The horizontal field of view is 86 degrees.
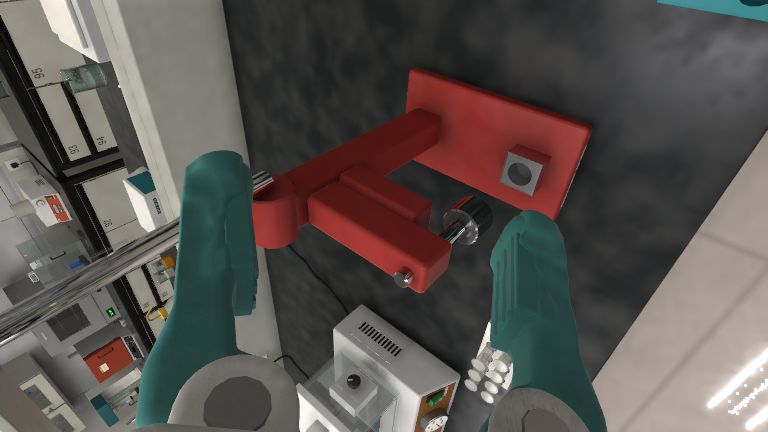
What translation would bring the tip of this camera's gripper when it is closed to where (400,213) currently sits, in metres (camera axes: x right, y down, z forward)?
(0.015, -0.001, 0.229)

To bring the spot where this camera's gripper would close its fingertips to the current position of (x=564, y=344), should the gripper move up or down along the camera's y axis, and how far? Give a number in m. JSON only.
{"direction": "down", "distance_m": 0.029}

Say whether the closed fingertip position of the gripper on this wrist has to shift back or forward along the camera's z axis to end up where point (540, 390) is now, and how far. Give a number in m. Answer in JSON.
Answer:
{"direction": "back", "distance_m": 0.047}

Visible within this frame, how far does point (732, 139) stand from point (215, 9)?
73.4cm

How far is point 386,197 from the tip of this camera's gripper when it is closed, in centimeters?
23.8

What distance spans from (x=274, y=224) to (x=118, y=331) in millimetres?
4459

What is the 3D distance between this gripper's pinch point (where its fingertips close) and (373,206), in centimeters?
23.2

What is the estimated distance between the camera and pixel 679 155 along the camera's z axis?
37.5 centimetres

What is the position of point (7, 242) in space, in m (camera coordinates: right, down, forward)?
(-2.982, 0.210, 3.280)

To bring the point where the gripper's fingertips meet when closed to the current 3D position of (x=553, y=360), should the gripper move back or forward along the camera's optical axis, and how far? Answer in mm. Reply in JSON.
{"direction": "back", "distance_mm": 39}

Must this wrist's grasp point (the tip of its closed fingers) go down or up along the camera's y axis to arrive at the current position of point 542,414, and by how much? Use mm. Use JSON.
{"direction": "down", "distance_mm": 36}

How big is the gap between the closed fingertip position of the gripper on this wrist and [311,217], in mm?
256

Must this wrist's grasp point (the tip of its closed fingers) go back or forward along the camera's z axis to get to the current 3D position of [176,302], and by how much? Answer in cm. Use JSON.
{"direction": "back", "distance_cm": 4.9}

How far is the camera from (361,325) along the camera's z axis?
31.75 inches

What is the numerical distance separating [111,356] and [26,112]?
2446mm

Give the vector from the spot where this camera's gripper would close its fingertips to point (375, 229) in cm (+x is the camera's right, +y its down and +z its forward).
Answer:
(-0.6, 1.2, 20.9)

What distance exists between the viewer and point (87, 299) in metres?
3.44

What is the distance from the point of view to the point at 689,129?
0.36 meters

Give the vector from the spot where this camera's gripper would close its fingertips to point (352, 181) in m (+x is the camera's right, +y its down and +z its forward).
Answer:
(-0.028, -0.030, 0.255)

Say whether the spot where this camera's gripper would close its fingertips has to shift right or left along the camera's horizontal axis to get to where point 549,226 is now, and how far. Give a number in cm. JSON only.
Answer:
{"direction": "right", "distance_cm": 4.7}
